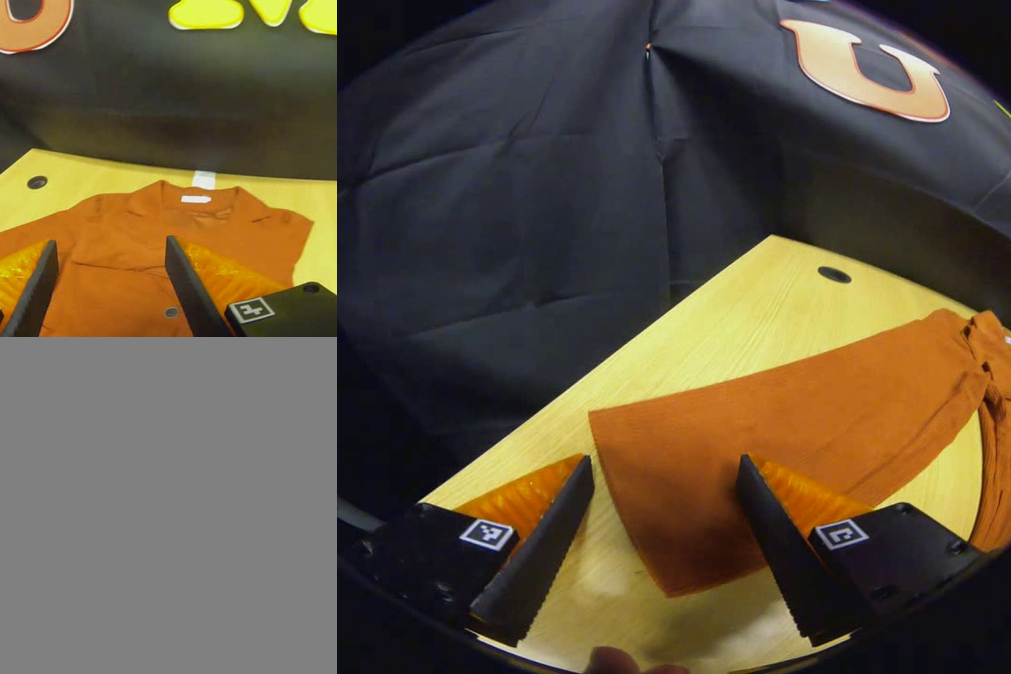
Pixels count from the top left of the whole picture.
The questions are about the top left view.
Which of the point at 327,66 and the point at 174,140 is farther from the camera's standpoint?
the point at 174,140

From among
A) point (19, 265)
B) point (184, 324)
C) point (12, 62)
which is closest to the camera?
point (19, 265)

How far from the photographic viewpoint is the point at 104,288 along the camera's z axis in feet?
1.170

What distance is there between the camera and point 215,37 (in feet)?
1.206

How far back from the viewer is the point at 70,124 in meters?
0.578

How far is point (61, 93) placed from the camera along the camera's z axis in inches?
19.57

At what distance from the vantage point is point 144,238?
452 millimetres

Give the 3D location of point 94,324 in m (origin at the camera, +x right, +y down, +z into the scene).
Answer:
(-0.085, 0.257, 0.301)

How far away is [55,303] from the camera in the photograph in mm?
328

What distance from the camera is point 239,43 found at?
363 mm

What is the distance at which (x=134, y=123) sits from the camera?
0.530 m

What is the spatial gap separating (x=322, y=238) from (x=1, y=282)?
0.515 m

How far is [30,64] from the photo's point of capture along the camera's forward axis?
1.498ft

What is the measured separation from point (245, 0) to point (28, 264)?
0.440 metres

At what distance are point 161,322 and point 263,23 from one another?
20.17 inches

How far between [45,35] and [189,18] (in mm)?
282

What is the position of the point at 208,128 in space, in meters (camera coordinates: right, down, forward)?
(0.080, -0.086, 0.502)

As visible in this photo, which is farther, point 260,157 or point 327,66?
point 260,157

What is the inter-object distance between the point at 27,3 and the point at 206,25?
354 millimetres

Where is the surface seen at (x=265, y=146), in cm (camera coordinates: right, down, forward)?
(19.9, -4.4, 51.1)

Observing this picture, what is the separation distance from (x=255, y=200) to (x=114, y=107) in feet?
1.153

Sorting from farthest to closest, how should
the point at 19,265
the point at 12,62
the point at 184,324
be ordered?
the point at 12,62 > the point at 184,324 > the point at 19,265

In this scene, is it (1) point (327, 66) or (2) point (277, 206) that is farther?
(2) point (277, 206)
